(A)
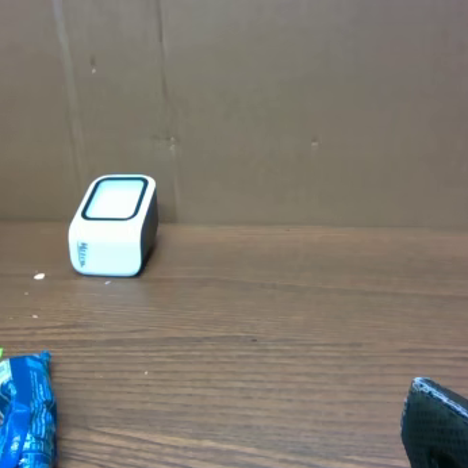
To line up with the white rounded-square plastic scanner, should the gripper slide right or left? Left
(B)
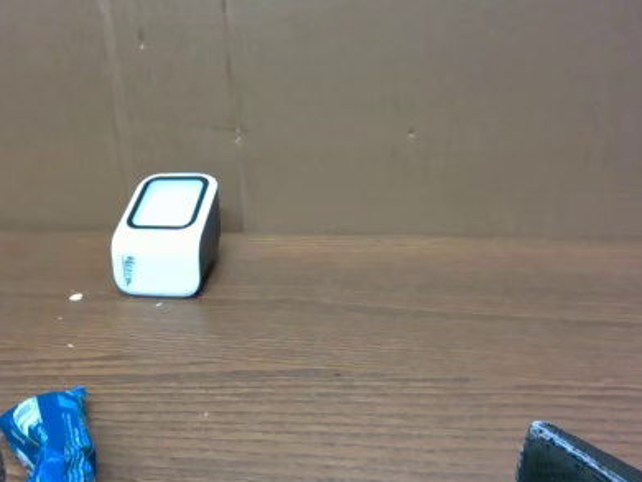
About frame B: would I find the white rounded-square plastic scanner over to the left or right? Left
